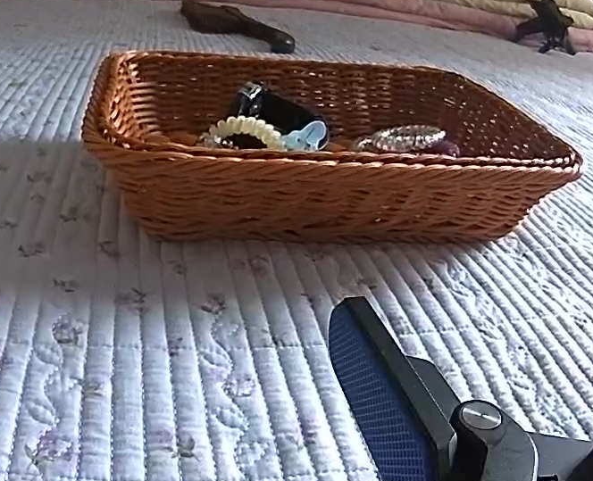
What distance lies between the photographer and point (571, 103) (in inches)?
29.51

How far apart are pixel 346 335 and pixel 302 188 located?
15.1 centimetres

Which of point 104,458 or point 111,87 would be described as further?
point 111,87

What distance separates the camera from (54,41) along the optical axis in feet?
2.038

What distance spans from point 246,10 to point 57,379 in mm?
992

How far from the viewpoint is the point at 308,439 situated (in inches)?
7.47

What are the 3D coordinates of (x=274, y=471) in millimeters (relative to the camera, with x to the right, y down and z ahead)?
(-4, 78, 175)

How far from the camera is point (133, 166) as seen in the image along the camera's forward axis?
9.04 inches

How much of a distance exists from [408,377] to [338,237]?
0.696 feet

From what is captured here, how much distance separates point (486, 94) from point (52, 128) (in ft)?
1.091

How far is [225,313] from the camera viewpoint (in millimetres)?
242

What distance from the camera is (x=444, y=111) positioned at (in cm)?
43.2

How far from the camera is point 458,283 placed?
29.0 cm

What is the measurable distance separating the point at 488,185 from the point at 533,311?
0.071 metres

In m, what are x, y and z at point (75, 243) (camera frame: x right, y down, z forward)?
(-0.111, 0.003, 0.265)

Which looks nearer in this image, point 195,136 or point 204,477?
point 204,477

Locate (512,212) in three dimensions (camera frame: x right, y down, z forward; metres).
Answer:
(0.130, -0.012, 0.313)

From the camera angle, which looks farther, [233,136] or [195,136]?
[195,136]

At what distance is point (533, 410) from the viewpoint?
0.216m

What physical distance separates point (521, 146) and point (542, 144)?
20 millimetres

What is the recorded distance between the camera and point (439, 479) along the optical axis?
7.5cm

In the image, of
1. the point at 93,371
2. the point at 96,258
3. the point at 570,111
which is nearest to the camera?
the point at 93,371

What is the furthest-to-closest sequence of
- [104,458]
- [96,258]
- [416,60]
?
[416,60], [96,258], [104,458]
